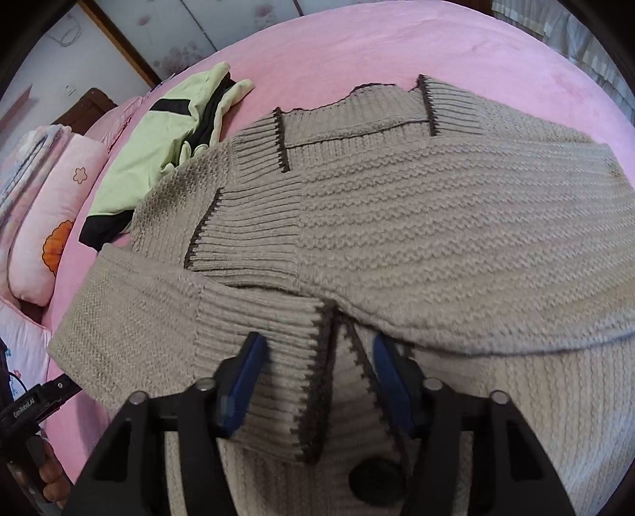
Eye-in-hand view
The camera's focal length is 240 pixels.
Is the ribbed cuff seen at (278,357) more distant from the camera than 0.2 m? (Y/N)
N
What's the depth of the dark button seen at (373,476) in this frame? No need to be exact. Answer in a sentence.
The z-distance from the camera to the dark button seen at (373,476) is 0.08 m.
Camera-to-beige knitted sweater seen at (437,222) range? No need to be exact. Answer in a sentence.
From where the picture was taken, the beige knitted sweater seen at (437,222) is about 0.12 m away.
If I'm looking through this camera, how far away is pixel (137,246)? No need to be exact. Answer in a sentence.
From the lens, pixel (137,246) is about 0.21 m away.
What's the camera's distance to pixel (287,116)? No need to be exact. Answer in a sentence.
The camera is separated from pixel (287,116) by 0.21 m.
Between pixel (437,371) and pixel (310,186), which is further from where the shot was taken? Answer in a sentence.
Between pixel (310,186) and pixel (437,371), the one lying at greater depth is pixel (310,186).
